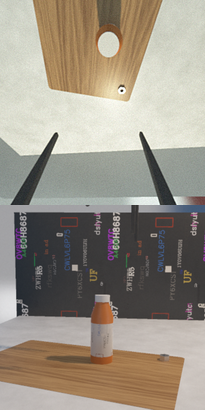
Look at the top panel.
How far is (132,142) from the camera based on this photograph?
1.596ft

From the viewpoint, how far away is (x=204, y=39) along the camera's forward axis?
28.2cm

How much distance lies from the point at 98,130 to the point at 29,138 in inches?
12.70

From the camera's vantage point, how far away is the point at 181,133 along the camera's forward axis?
439 millimetres

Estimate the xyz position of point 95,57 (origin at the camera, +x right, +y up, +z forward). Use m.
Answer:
(-0.018, 0.111, 0.320)

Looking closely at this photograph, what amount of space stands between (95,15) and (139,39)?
11.0cm

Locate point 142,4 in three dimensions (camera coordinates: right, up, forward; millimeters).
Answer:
(81, 193, 263)

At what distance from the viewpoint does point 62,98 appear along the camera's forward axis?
392 mm

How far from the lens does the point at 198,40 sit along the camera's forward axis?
0.932 ft

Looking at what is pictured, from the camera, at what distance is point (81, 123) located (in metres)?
0.446

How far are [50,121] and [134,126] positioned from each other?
0.329 m

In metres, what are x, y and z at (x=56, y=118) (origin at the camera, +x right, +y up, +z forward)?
(-0.178, -0.066, 0.440)

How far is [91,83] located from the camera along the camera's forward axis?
35.7 centimetres

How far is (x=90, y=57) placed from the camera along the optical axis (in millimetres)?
321

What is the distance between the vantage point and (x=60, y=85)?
1.206ft
